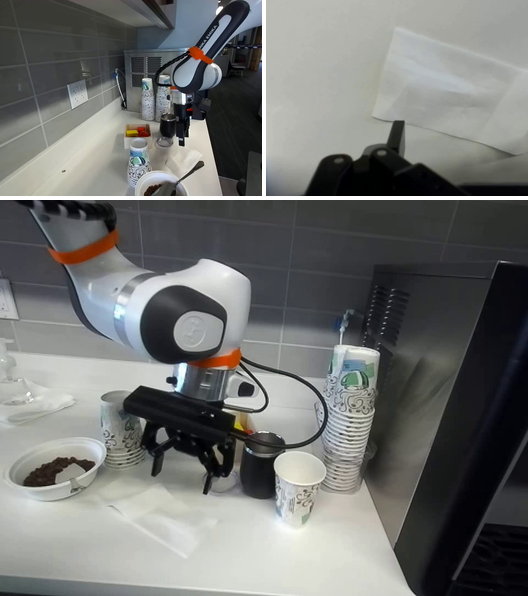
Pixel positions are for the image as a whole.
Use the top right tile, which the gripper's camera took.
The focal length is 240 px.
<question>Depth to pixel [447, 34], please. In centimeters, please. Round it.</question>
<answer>21 cm</answer>
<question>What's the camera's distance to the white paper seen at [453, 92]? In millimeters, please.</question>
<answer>222 mm</answer>
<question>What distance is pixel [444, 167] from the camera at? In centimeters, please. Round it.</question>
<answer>23 cm</answer>
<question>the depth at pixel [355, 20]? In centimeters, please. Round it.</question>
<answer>21 cm</answer>
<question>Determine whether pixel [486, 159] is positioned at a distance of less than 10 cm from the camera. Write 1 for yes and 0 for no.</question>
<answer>0</answer>
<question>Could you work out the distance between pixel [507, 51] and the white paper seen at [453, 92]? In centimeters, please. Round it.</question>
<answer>6 cm</answer>
